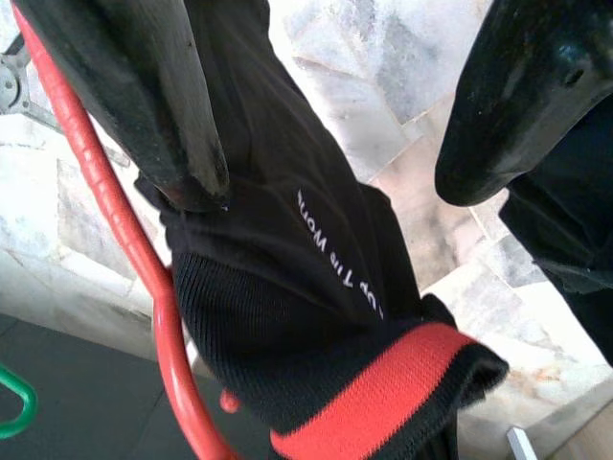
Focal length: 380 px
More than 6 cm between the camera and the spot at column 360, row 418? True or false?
True
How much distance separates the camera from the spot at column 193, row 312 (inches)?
3.8 in
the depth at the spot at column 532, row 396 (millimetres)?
1082 mm
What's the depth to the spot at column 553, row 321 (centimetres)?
96.0 cm
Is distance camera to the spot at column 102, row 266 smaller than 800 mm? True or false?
False
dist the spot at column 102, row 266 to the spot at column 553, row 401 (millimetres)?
1338 mm
